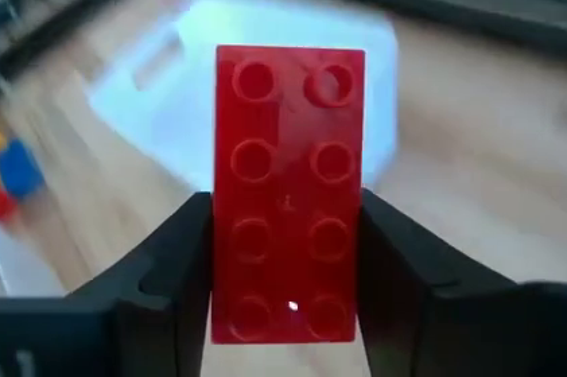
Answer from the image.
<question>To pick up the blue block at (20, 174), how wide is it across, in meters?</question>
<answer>0.035 meters.</answer>
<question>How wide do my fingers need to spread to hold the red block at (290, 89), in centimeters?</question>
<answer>3.0 centimeters.</answer>
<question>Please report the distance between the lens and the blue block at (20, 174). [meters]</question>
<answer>0.421 meters.</answer>
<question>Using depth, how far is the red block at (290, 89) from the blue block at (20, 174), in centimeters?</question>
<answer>39.6 centimeters.</answer>
